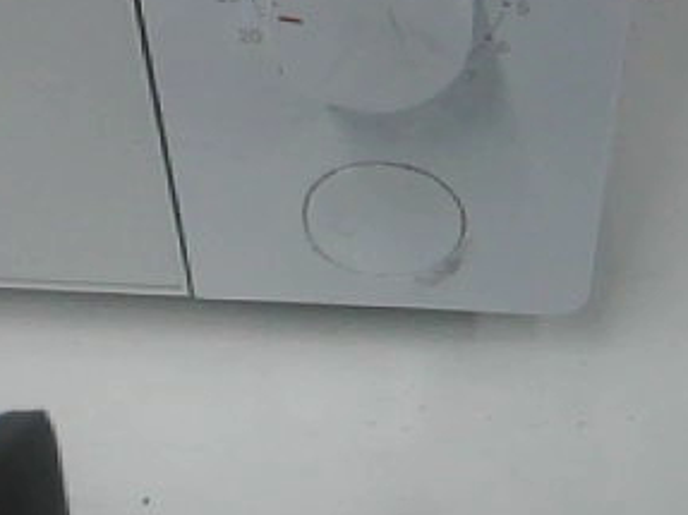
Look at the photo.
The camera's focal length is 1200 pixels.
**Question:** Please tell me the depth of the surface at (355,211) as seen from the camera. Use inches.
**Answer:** Approx. 10.2 in.

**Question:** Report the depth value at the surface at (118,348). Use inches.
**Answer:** Approx. 11.4 in.

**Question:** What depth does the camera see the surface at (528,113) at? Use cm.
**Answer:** Approx. 23.5 cm.

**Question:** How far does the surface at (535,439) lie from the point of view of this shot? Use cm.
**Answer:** Approx. 27.5 cm.

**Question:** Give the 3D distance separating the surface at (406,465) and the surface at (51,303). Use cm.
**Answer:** Approx. 9.7 cm.

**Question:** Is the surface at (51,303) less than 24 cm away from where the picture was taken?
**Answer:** No.

